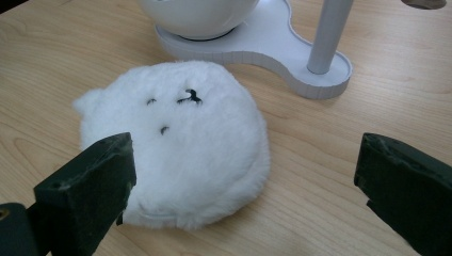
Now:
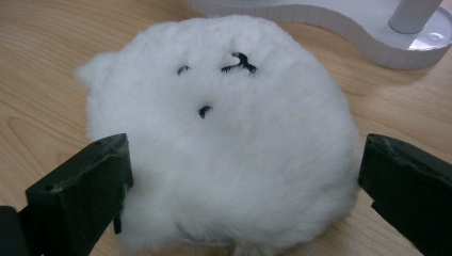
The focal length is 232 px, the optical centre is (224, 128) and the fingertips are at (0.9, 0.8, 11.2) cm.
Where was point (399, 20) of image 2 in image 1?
[311, 64]
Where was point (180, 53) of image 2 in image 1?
[149, 90]
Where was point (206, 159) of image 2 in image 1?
[162, 162]
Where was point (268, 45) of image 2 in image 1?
[210, 84]
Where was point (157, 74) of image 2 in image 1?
[132, 104]
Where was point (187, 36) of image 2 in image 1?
[155, 78]
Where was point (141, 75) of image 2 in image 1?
[120, 105]
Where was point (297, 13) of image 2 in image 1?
[245, 57]
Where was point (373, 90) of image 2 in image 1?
[294, 114]
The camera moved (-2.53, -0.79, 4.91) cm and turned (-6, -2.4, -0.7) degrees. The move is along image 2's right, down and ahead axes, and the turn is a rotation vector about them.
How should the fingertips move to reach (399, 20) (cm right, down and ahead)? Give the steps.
Same point in image 1: (311, 64)
Lens distortion: small
Corrected for the turn = (311, 64) rotated by (6, 2.4, 0.7) degrees = (327, 37)
Parallax in x = 327 − 399 = -72 px
Pixels from centre = 327 − 224 = 103 px
Depth = (focal length × move right − pixels from centre × move ahead) ÷ parallax = (232 × (-2.53) − 103 × 4.91) ÷ (-72) = (-586.96 − 505.73) ÷ (-72) = -1092.69 ÷ (-72) = 15.2 cm
Right of the camera = (x − centre x) × depth ÷ focal length = (399 − 224) × 15.2 ÷ 232 = 11.5 cm
Down from the camera = (y − centre y) × depth ÷ focal length = (20 − 128) × 15.2 ÷ 232 = -7.1 cm
Offset = (right, down, depth) − fingertips = (11.5, -7.1, 15.2) − (0.9, 0.8, 11.2) = (10.6, -7.9, 4.0) cm
If I closed now, would that point be between the fingertips? no
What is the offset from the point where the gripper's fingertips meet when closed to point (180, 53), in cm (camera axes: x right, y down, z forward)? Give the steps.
Same point in image 1: (149, 90)
Lens distortion: small
Corrected for the turn = (149, 90) rotated by (6, 2.4, 0.7) degrees = (159, 64)
Parallax in x = 159 − 180 = -21 px
Pixels from centre = 159 − 224 = -65 px
Depth = (focal length × move right − pixels from centre × move ahead) ÷ parallax = (232 × (-2.53) − (-65) × 4.91) ÷ (-21) = (-586.96 − (-319.15)) ÷ (-21) = -267.81 ÷ (-21) = 12.8 cm
Right of the camera = (x − centre x) × depth ÷ focal length = (180 − 224) × 12.8 ÷ 232 = -2.4 cm
Down from the camera = (y − centre y) × depth ÷ focal length = (53 − 128) × 12.8 ÷ 232 = -4.1 cm
Offset = (right, down, depth) − fingertips = (-2.4, -4.1, 12.8) − (0.9, 0.8, 11.2) = (-3.3, -4.9, 1.6) cm
If I closed now, would that point be between the fingertips? no
